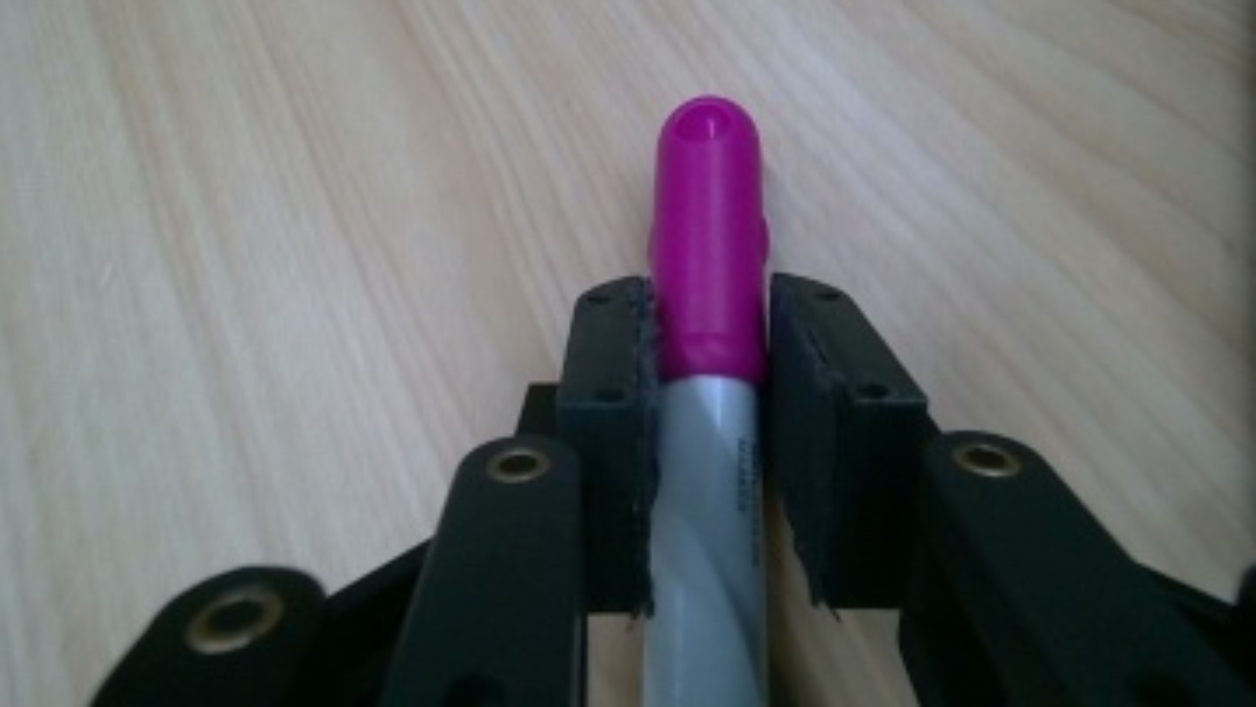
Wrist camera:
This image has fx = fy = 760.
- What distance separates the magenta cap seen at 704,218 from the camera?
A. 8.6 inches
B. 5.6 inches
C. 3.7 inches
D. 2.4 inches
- C
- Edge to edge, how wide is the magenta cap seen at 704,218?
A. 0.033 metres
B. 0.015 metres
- B
